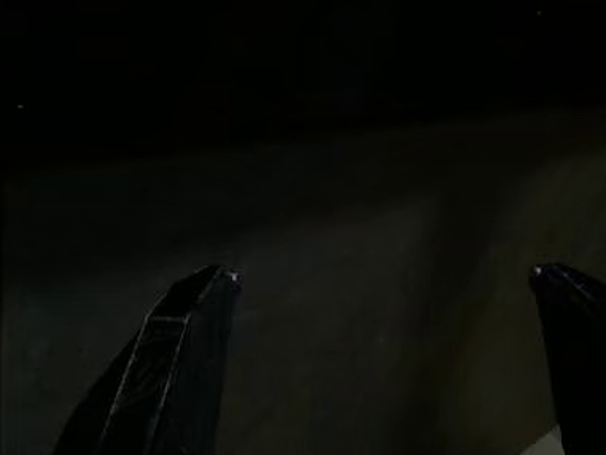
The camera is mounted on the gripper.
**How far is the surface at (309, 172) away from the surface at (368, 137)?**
2.9 cm.

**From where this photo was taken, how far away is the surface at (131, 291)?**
22.5 cm.

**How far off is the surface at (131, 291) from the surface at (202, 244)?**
2.9 cm.

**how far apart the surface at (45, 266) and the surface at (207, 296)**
11.6 cm.

